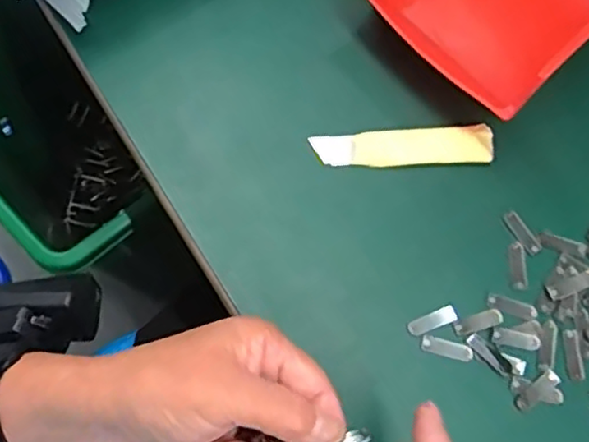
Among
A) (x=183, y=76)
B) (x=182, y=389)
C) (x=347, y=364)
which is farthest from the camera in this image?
(x=183, y=76)

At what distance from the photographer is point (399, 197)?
0.385 metres

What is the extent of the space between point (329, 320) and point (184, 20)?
0.677ft

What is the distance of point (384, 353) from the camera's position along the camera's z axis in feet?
1.196

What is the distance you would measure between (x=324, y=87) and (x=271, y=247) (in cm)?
10.4

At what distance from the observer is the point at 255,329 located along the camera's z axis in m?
0.305

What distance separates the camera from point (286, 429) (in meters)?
0.275

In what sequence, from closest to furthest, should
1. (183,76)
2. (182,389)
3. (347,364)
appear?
(182,389) → (347,364) → (183,76)

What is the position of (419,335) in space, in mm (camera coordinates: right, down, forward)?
(69, 64, 368)

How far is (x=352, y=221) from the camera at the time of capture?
1.257 ft

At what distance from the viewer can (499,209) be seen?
38.7cm

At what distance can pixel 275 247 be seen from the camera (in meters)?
0.380

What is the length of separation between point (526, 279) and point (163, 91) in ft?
0.784

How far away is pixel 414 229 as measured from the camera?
382 millimetres

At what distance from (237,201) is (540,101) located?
18.9 cm

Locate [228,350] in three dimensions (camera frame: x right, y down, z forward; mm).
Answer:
(-29, 58, 292)

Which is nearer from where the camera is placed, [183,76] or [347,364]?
[347,364]

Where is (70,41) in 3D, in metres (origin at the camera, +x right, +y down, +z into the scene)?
(-0.135, -0.108, 0.388)

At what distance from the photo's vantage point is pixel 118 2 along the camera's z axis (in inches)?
15.82

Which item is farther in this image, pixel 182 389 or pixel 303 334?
pixel 303 334

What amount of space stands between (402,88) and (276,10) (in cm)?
9.3

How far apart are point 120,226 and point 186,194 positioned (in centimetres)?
18.3

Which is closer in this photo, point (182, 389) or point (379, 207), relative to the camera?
point (182, 389)
